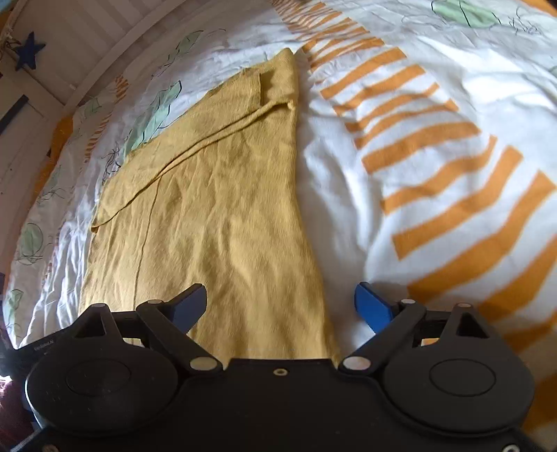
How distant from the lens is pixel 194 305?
11.8cm

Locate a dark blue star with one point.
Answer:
[30,50]

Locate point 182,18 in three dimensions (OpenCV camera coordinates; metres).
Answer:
(-0.461, -0.974, 0.852)

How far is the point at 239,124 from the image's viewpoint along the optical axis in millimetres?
275

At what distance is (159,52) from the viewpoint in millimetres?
888

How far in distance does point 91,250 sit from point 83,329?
1.294 feet

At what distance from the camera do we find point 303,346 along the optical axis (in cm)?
13.6

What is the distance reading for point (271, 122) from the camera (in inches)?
9.86

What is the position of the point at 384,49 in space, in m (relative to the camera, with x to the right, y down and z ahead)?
(0.113, -0.196, 0.220)

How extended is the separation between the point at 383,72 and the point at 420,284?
0.653ft

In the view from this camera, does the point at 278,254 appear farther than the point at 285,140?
No

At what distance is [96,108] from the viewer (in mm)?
964

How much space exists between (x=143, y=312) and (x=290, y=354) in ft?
0.30

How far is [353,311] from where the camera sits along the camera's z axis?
0.14 meters

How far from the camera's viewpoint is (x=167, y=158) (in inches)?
12.71

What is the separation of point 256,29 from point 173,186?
17.82 inches

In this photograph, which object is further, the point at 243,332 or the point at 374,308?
the point at 243,332

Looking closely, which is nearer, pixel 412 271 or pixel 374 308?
pixel 374 308
